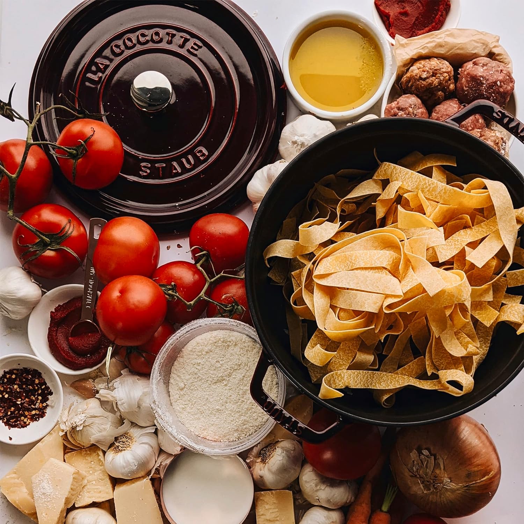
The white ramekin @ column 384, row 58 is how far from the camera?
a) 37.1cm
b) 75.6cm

b)

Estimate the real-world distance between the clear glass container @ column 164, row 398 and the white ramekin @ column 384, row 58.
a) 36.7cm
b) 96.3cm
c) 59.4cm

a)

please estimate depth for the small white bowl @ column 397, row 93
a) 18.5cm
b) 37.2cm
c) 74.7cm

c)

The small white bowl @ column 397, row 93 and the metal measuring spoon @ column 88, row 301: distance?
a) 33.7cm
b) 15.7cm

a)

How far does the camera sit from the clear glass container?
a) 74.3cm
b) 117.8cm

a)

